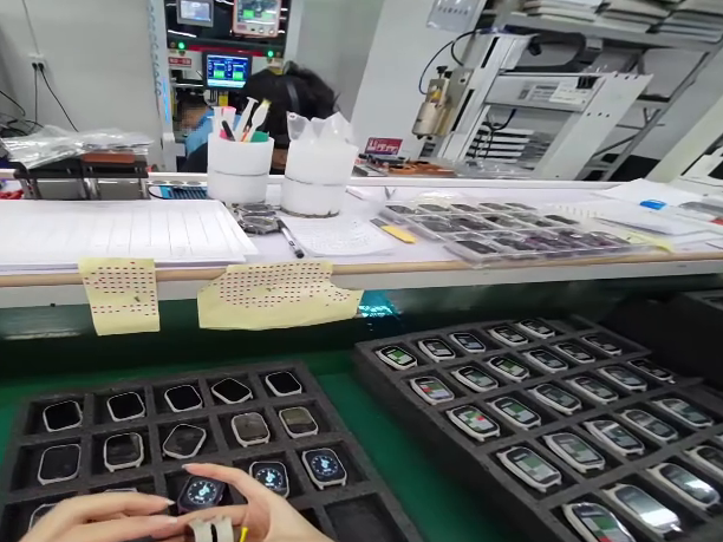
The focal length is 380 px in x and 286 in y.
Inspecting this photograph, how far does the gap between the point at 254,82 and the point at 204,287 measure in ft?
2.684

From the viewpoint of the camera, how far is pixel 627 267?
2.070 feet

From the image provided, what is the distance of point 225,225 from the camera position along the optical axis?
0.439m

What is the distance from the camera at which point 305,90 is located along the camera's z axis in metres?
0.937

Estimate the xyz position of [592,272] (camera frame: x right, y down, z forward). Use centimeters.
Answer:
(28.6, 1.1, 60.2)

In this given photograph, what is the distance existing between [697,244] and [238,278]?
691mm

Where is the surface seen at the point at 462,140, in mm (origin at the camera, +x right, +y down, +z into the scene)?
(306, -571, 1555)

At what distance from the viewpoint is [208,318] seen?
38.5cm

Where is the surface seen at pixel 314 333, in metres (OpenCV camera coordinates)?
(-0.166, 0.298, 1.361)

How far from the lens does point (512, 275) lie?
53.4 cm

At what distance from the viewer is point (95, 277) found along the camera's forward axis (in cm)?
29.4

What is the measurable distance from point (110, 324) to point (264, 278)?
0.173 m

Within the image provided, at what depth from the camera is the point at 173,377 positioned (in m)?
0.424

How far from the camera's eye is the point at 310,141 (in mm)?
507

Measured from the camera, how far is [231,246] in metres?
0.386

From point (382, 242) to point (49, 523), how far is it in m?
0.442
